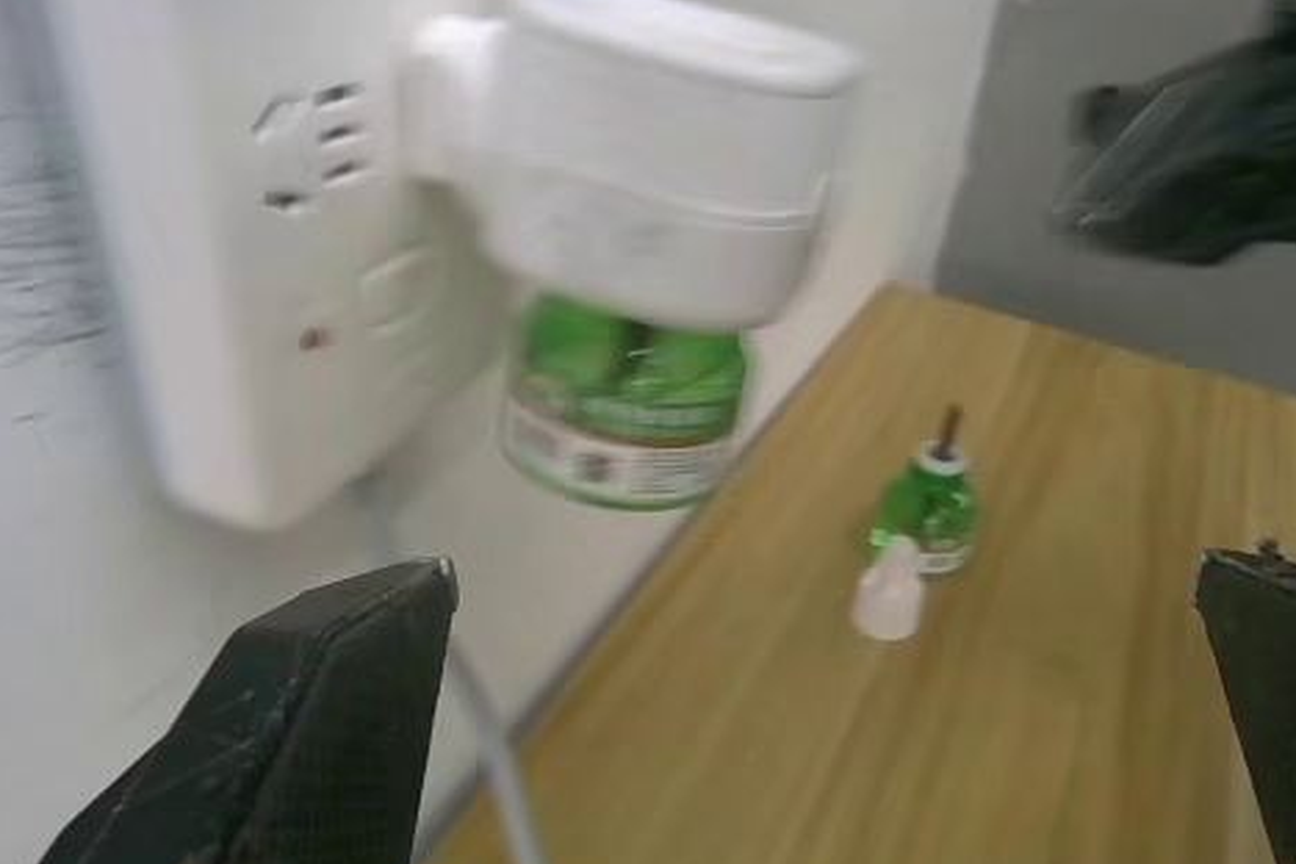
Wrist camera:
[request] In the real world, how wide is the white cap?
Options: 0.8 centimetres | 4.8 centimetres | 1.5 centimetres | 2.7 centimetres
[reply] 2.7 centimetres
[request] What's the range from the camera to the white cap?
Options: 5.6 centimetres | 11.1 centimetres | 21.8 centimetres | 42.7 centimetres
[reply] 42.7 centimetres
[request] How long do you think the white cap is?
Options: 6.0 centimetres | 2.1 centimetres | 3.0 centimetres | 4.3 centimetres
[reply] 4.3 centimetres
